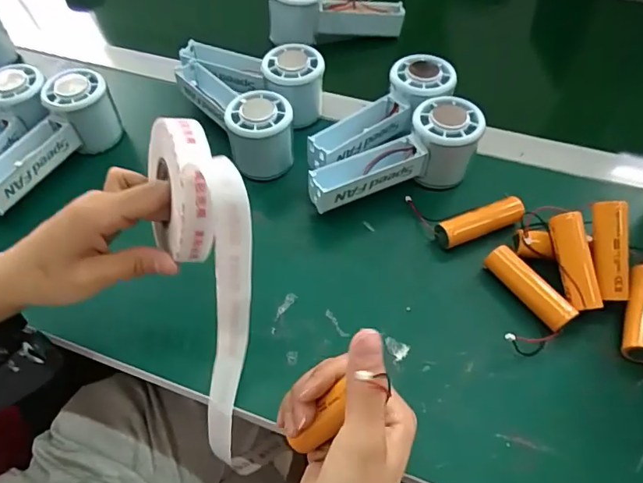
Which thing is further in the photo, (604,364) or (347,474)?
(604,364)

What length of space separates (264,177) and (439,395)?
239mm

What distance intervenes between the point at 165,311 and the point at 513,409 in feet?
0.856

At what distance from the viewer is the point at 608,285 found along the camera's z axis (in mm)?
351

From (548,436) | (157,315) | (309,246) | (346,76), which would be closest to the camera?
(548,436)

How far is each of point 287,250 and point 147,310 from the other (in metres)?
0.122

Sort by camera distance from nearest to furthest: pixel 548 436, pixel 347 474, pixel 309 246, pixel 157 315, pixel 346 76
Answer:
pixel 347 474
pixel 548 436
pixel 157 315
pixel 309 246
pixel 346 76

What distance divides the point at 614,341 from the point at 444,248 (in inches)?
5.34

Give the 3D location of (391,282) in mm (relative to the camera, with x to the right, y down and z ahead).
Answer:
(55, 32, 377)

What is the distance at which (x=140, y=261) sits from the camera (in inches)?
10.96

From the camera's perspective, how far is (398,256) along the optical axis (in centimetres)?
39.5

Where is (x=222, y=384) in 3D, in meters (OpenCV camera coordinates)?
(-0.068, 0.097, 0.318)

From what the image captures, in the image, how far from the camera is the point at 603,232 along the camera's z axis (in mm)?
356

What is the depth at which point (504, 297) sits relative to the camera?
14.71 inches

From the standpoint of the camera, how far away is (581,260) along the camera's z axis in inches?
13.92

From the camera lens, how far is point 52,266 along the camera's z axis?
0.262 meters

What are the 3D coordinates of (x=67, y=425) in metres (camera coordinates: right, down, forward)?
(-0.254, 0.184, 0.457)

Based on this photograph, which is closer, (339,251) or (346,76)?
(339,251)

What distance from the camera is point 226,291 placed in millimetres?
275

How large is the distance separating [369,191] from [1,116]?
343mm

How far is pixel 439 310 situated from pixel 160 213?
0.704 feet

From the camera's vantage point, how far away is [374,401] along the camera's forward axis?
0.708 ft

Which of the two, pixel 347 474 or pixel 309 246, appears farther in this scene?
pixel 309 246
